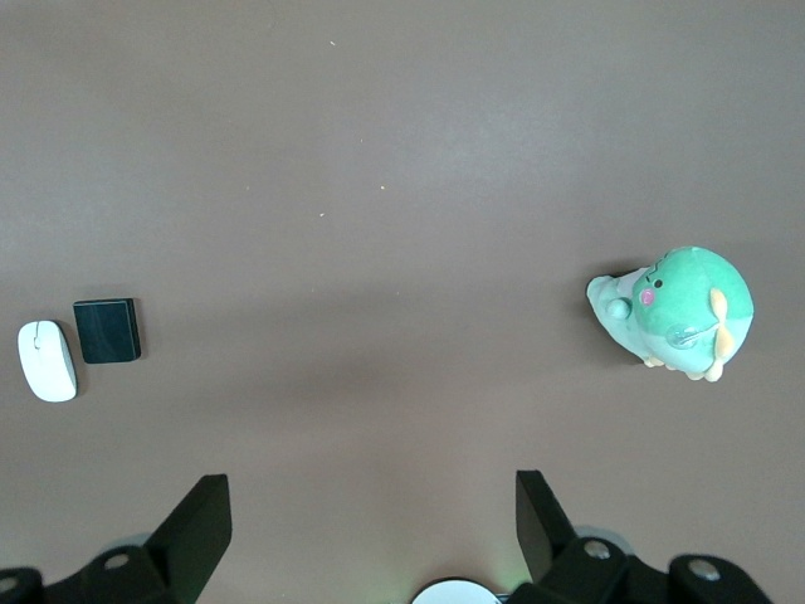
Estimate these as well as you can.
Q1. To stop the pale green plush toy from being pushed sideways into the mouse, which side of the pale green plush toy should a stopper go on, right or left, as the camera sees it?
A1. left

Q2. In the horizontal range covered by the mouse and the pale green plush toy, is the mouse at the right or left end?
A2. left

